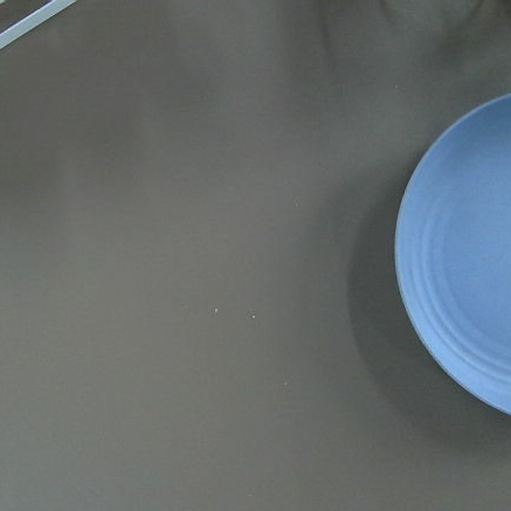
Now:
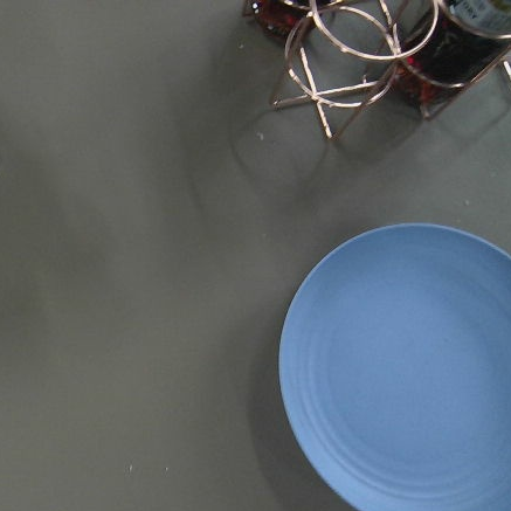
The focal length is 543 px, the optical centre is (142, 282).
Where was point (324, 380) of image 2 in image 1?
[438, 251]
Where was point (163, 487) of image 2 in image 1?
[247, 335]
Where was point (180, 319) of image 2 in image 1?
[290, 166]
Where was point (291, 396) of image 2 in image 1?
[401, 261]
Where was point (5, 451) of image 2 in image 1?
[89, 278]
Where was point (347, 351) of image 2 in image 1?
[469, 224]
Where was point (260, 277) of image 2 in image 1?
[385, 132]
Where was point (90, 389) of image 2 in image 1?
[184, 228]
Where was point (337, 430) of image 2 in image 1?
[443, 304]
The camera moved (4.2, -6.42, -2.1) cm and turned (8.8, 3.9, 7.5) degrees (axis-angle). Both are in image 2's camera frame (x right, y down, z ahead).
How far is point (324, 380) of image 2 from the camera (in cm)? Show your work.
Match in image 1: (438, 251)
Lens distortion: small
Corrected for the turn = (438, 251) rotated by (-8.8, -3.9, -7.5) degrees = (390, 299)
Disparity in y = 299 − 380 = -81 px
Pixels from centre = 299 − 282 = 17 px
Depth = (focal length × move down − pixels from centre × move ahead) ÷ disparity = (543 × (-6.42) − 17 × (-2.1)) ÷ (-81) = (-3486.06 − (-35.7)) ÷ (-81) = -3450.36 ÷ (-81) = 42.6 cm
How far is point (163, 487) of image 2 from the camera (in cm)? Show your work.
Match in image 1: (247, 335)
Lens distortion: small
Corrected for the turn = (247, 335) rotated by (-8.8, -3.9, -7.5) degrees = (223, 408)
Disparity in y = 408 − 487 = -79 px
Pixels from centre = 408 − 282 = 126 px
Depth = (focal length × move down − pixels from centre × move ahead) ÷ disparity = (543 × (-6.42) − 126 × (-2.1)) ÷ (-79) = (-3486.06 − (-264.6)) ÷ (-79) = -3221.46 ÷ (-79) = 40.8 cm
